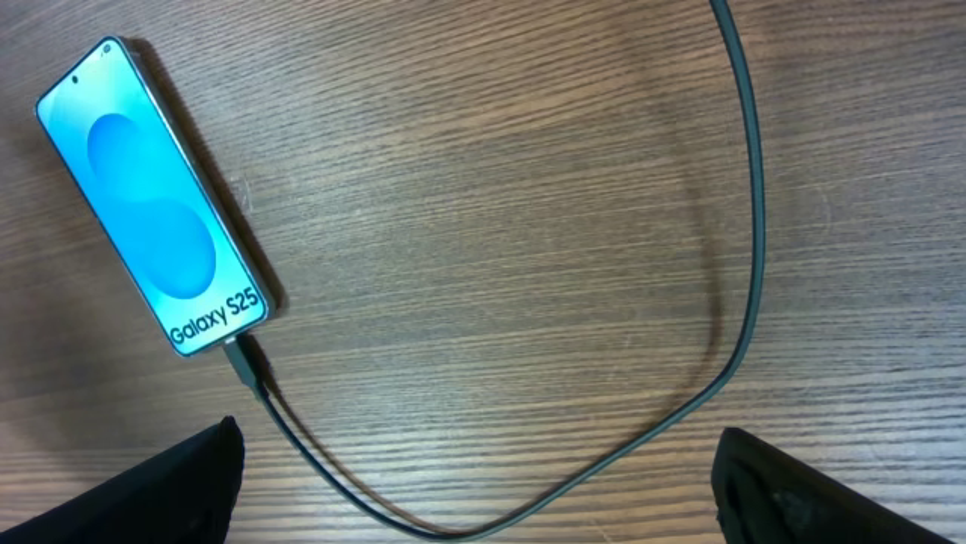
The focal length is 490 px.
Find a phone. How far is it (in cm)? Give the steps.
Position in the image: (101, 112)
Opposite edges: (75, 64), (226, 337)
Size in the image = sqrt((226 - 75)^2 + (337 - 64)^2) = 312 px
True size ≈ 14.5 cm
Depth = focal length * true size / size in the image = 490 * 14.5 / 312 = 22.8 cm
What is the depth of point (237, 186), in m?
0.23
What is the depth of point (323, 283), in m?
0.23
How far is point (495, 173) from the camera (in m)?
0.20
